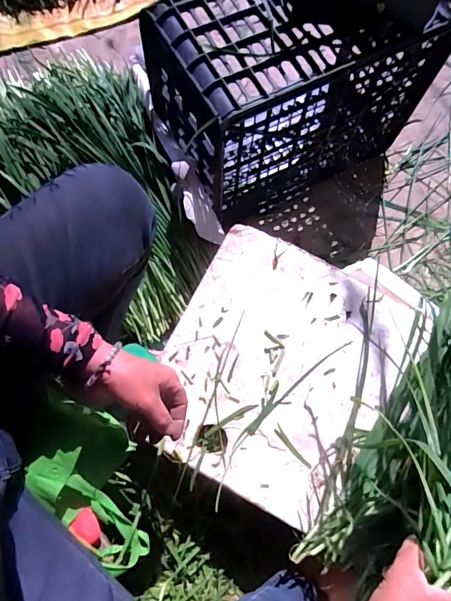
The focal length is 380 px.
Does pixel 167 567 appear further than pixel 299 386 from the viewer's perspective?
Yes

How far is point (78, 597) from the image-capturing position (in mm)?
347

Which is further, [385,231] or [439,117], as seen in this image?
[439,117]

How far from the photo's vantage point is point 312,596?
0.520 meters

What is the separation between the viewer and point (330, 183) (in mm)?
916

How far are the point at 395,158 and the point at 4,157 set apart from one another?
2.740 feet

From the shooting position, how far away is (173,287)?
0.729 metres

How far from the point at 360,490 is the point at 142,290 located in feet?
1.632

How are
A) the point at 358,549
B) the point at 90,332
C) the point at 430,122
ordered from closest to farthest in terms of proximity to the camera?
the point at 90,332 → the point at 358,549 → the point at 430,122

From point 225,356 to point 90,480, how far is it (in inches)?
9.67

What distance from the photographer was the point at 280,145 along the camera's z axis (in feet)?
2.325

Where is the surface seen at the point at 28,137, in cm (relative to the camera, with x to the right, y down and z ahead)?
(-33.0, -26.9, 66.5)

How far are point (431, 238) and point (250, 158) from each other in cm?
47.9

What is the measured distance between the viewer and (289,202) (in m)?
0.893

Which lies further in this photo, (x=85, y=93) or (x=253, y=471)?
(x=85, y=93)

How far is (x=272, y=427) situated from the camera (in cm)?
54.2

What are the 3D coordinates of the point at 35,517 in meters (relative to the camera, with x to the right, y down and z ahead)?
(-0.215, 0.247, 0.413)

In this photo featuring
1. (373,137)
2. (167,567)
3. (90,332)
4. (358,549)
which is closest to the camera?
(90,332)

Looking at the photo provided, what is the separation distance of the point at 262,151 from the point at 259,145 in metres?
0.022

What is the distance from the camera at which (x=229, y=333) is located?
1.875ft

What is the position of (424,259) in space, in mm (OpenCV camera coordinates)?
(446, -88, 859)

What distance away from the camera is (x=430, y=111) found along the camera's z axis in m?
0.991

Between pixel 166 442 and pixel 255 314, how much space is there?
0.231 meters
